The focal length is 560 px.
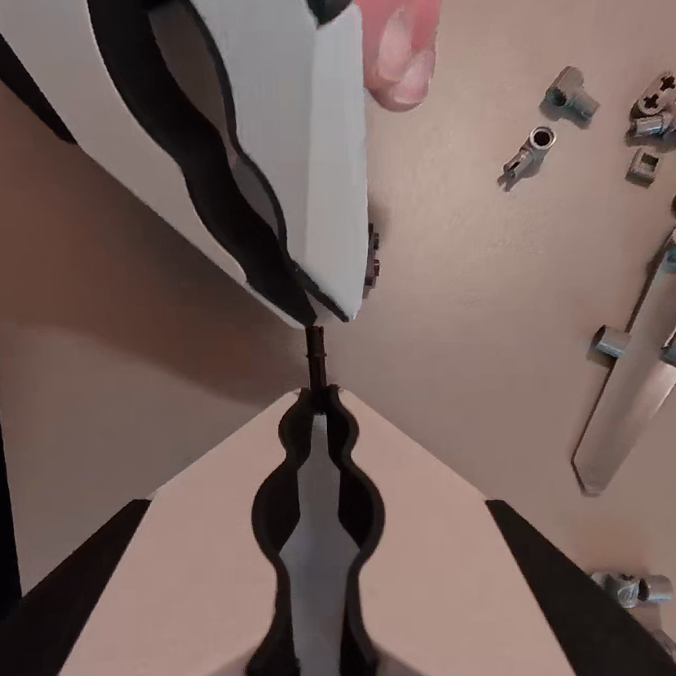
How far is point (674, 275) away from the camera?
6.96 inches

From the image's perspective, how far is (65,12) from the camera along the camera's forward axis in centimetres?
11.1

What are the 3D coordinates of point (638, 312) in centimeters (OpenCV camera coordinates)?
(8.9, -0.4, 17.3)

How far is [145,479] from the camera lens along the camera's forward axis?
16.2 centimetres

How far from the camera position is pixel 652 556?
0.518ft

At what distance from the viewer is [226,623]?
2.60 inches

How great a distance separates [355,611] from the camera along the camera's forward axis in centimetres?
6.9

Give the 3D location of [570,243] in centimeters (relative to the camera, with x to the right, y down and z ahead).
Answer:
(7.0, -2.5, 18.2)

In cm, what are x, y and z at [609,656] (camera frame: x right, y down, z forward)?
(3.4, 4.0, 6.4)

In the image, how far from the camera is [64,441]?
16.4cm

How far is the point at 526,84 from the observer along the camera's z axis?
195mm

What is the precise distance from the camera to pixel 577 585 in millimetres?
74
